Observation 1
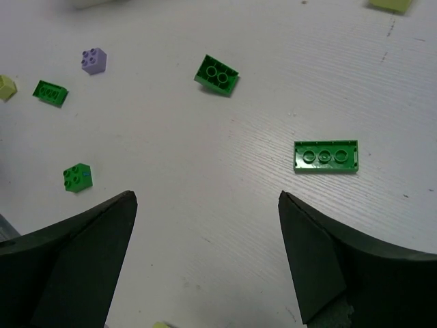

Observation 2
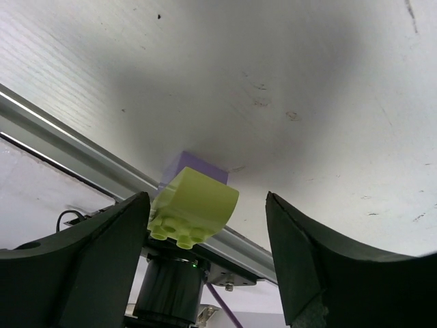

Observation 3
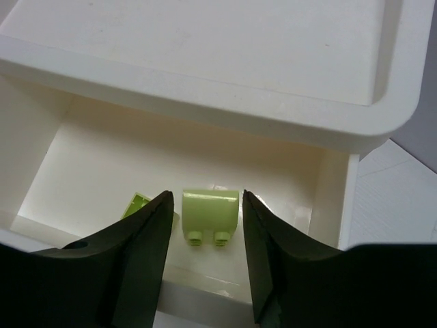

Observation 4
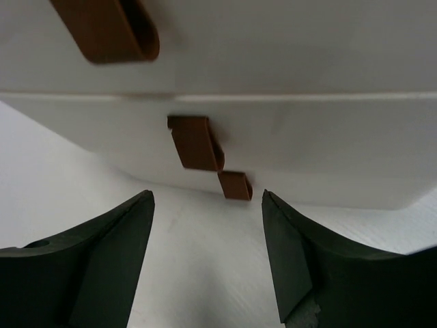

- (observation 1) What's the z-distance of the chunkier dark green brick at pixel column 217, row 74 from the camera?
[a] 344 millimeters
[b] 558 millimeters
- [a]
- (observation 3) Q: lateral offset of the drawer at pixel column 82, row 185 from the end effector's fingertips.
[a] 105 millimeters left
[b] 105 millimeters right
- [a]
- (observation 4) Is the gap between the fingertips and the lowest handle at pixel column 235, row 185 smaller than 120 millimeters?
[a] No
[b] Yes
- [b]
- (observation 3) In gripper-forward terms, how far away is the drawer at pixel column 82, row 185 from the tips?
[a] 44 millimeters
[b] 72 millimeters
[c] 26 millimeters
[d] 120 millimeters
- [a]
